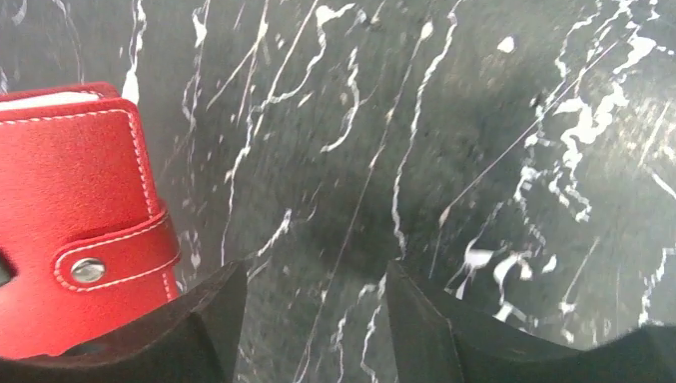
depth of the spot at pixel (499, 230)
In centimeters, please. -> 16
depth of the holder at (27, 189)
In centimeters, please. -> 12
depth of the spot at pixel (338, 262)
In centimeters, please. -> 18
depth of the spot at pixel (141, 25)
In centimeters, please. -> 20
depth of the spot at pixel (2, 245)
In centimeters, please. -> 13
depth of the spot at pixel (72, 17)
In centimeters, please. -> 21
